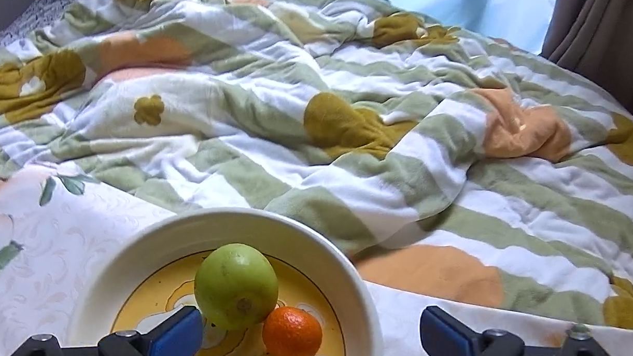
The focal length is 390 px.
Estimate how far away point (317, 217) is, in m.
0.466
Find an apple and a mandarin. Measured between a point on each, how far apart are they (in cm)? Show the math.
Apple: at (237, 294), depth ≈ 21.7 cm
Mandarin: at (291, 334), depth ≈ 21.2 cm
Gap across the image ≈ 3.8 cm
Depth gap = 21.7 − 21.2 = 0.5 cm
Distance = √(gap across the image² + depth gap²) = √(3.8² + 0.5²) = 3.8 cm
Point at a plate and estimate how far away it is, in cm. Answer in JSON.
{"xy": [220, 221], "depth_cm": 27.0}
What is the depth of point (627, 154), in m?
0.629
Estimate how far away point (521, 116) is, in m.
0.656
